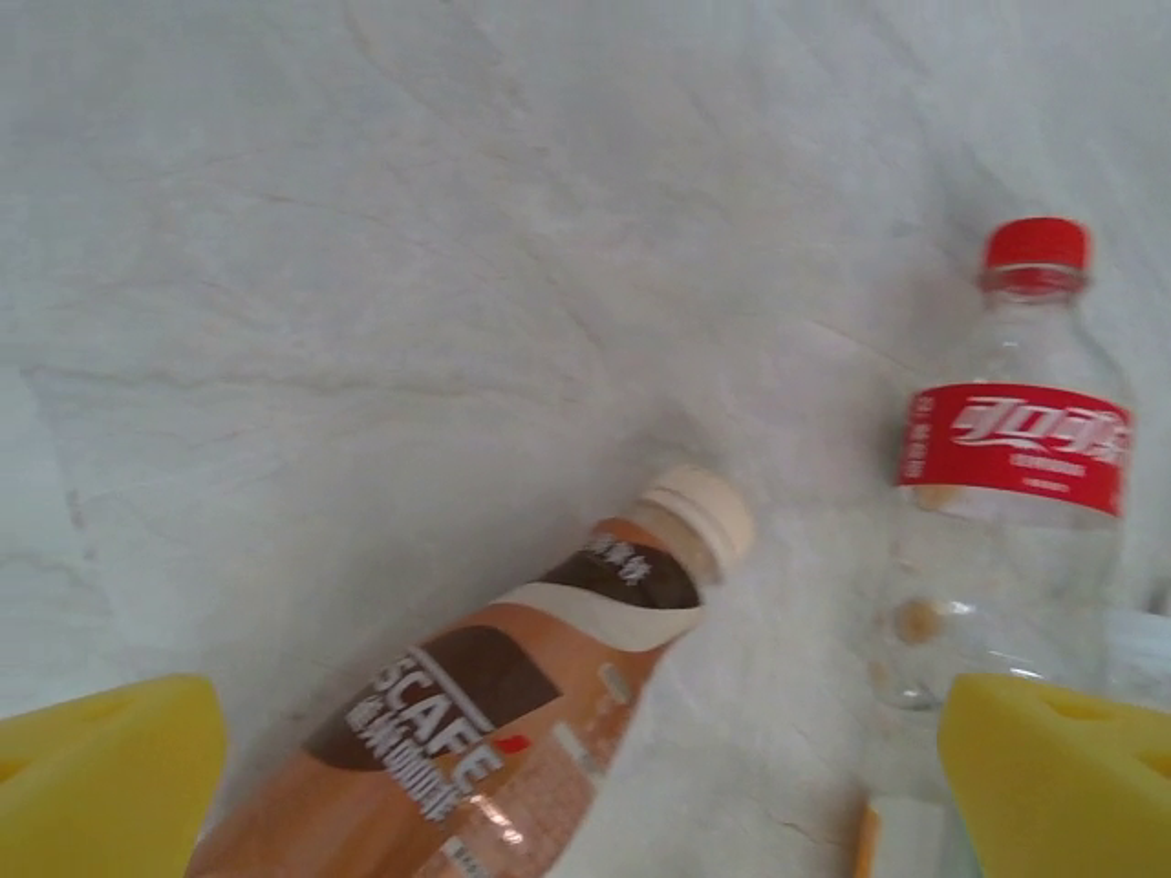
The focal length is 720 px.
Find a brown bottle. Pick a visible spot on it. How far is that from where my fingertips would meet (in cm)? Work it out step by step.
Where the fingertips would meet: pixel (581, 713), depth ≈ 9.3 cm
Brown bottle: pixel (461, 769), depth ≈ 14.0 cm
Ahead = object depth - fingertip depth = 14.0 - 9.3 = 4.7 cm
Right of the fingertips ≈ -2.3 cm
Down from the fingertips ≈ 2.9 cm
Total distance = √(ahead² + right² + down²) = √(4.7² + (-2.3)² + 2.9²) = 6.0 cm
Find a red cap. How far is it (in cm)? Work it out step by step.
Position in the image: (1038, 238)
Edges: (1037, 263), (1038, 217)
Span in the image = √((1038 - 1037)² + (263 - 217)²) = 46 px
Physical span ≈ 1.5 cm
Depth = focal length · physical span / span in the image = 720 · 1.5 / 46 = 23.5 cm
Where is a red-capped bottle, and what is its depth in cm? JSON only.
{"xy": [1014, 461], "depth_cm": 19.8}
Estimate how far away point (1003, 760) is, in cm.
8.1
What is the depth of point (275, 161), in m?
0.193
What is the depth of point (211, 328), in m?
0.185
